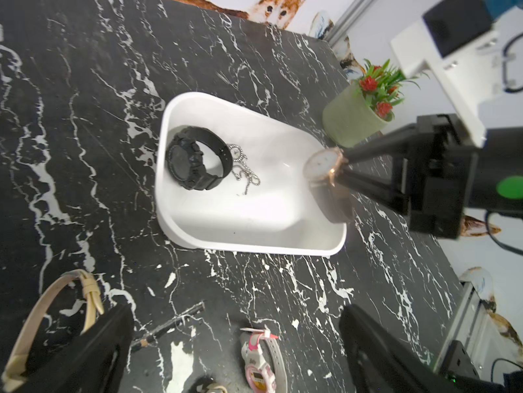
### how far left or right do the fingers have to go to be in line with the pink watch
2.0 cm to the right.

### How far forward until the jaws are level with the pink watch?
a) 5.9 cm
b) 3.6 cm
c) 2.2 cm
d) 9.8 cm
a

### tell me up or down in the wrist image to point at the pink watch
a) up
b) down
b

